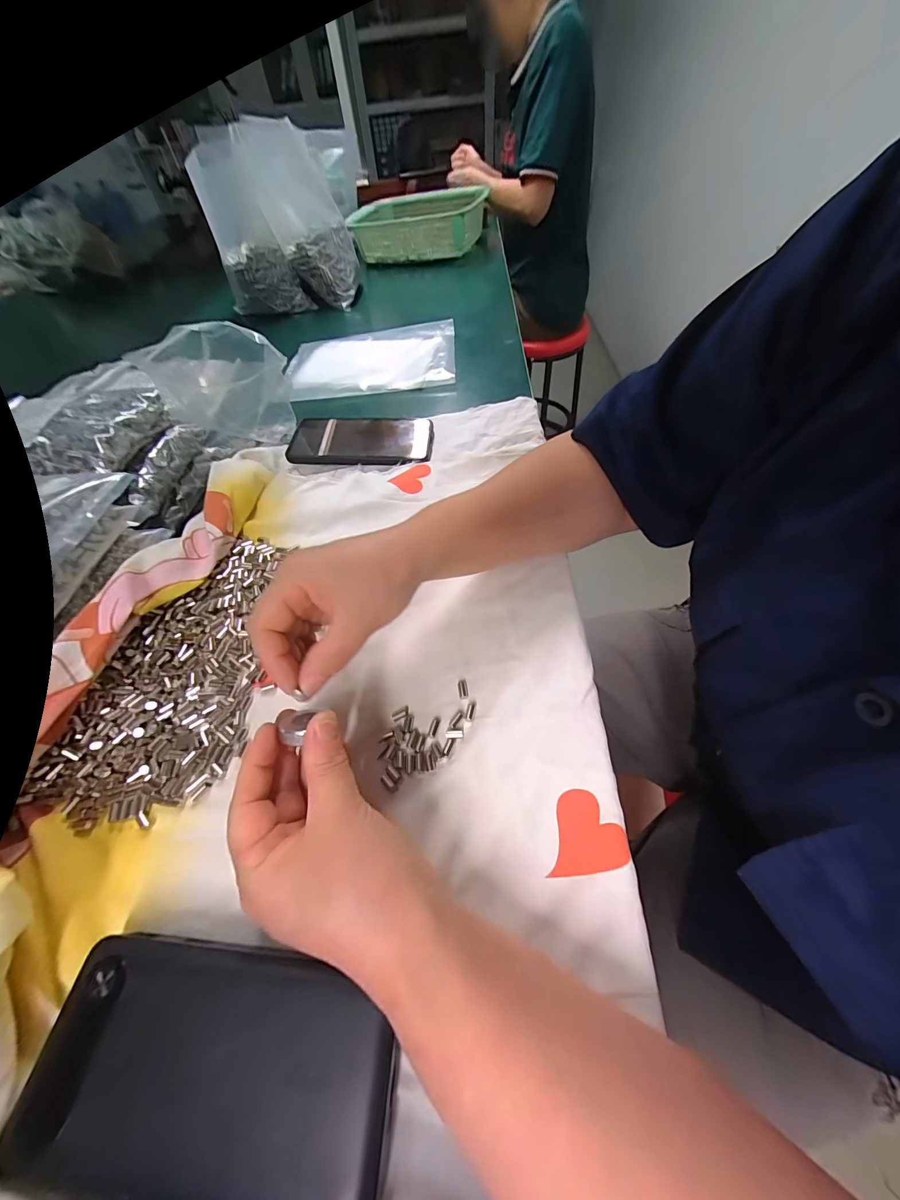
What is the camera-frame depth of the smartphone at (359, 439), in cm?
44.5
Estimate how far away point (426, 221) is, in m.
0.807
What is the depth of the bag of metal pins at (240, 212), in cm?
66.6
